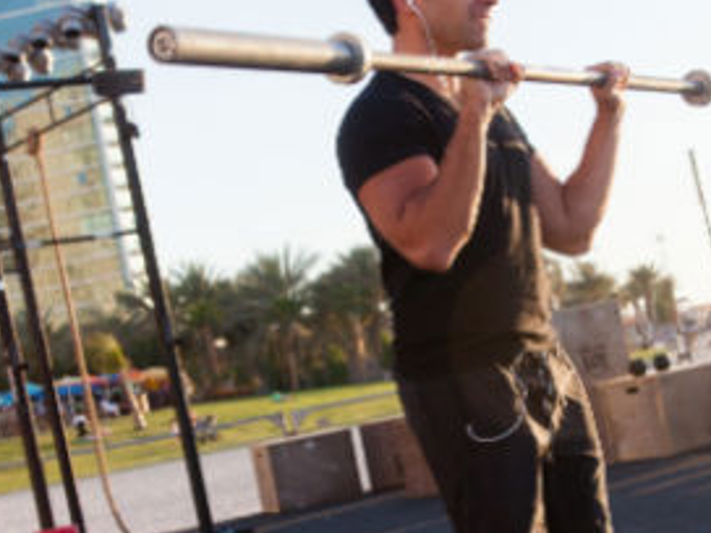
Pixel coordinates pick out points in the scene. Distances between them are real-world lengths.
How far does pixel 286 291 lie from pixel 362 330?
2.52 m

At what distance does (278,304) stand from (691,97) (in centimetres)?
4111

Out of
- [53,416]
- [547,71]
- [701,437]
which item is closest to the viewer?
[547,71]

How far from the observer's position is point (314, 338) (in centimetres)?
4490

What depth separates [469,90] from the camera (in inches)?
86.1

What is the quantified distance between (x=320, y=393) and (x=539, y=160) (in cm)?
3765

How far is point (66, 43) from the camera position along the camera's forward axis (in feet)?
29.5

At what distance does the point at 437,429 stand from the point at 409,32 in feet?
2.05

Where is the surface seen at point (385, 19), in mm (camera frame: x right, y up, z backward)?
(49, 397, -2563)

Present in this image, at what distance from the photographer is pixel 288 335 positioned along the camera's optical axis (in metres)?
44.2

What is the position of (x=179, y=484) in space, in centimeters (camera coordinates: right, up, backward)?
(-230, -286, -2067)

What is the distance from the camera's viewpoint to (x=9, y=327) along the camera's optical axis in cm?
947

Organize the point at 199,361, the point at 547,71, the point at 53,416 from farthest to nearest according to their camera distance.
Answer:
the point at 199,361 > the point at 53,416 > the point at 547,71

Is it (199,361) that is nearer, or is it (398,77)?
(398,77)

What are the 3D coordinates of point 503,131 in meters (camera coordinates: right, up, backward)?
(0.24, 0.22, -2.58)

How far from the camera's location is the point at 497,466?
2.32 m

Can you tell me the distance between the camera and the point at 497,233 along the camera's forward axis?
245cm

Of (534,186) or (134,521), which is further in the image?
(134,521)

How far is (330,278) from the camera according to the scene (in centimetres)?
4381

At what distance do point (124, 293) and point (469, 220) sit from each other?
42.2 meters

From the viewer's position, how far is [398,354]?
2481 mm

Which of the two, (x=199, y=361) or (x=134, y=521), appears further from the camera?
(x=199, y=361)

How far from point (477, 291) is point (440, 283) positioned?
0.06 metres
